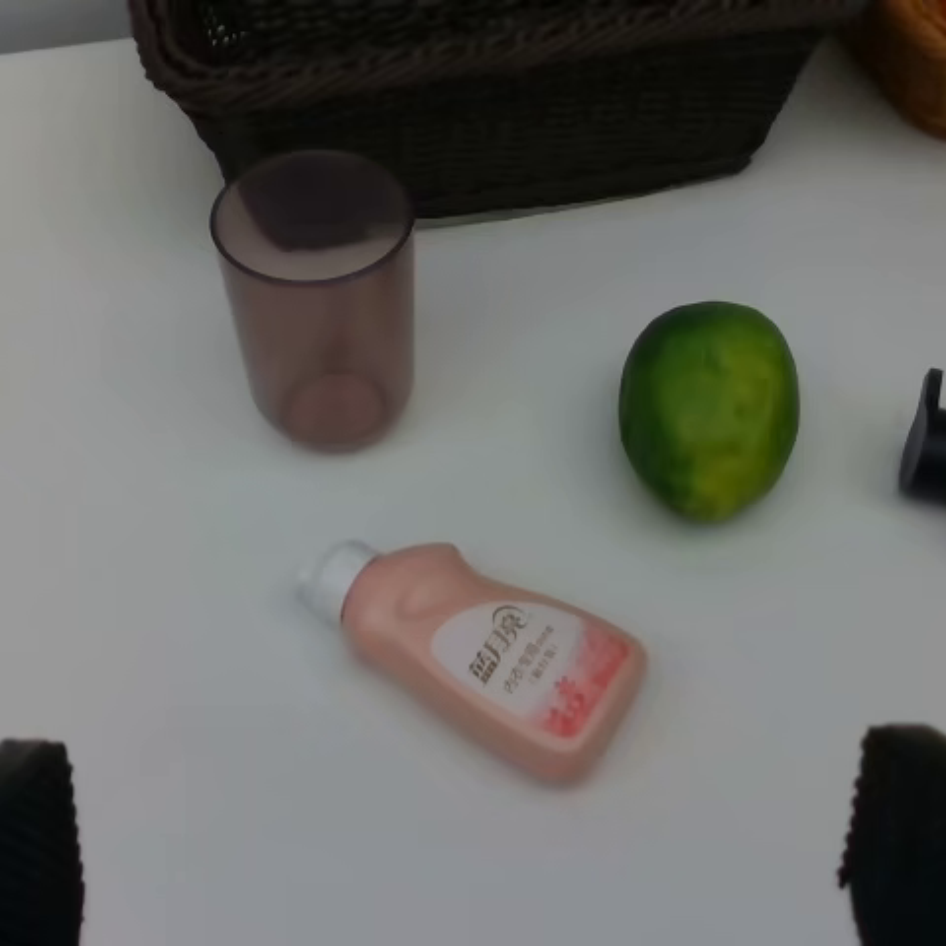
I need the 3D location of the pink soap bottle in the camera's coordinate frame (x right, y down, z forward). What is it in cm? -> 2.9, 5.9, 37.4
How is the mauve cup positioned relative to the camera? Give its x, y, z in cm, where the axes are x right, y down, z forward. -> -4.3, -9.1, 43.4
